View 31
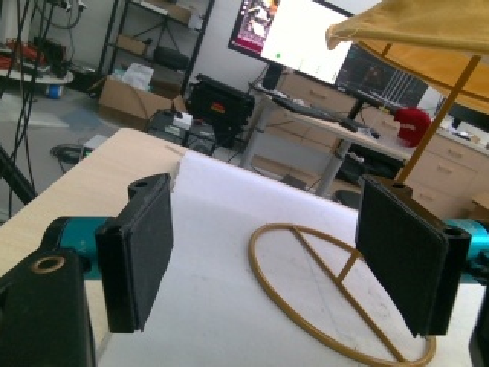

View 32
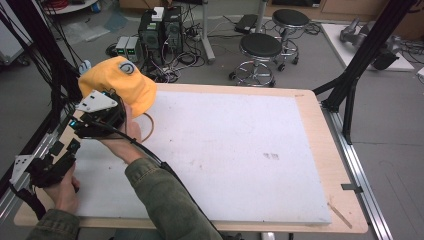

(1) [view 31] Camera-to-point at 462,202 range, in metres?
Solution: It's about 3.08m away.
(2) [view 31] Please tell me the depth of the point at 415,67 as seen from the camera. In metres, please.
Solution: About 0.29m from the camera.
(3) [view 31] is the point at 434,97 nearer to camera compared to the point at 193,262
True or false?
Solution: false
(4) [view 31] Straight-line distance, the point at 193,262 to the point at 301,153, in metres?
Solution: Around 1.98m.
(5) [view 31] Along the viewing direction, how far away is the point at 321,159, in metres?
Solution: I'd say 2.20m.
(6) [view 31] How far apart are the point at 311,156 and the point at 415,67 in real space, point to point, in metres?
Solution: approx 1.92m
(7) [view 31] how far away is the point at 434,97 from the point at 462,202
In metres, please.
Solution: Close to 1.01m.
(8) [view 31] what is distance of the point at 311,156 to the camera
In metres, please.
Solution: 2.19m or so.
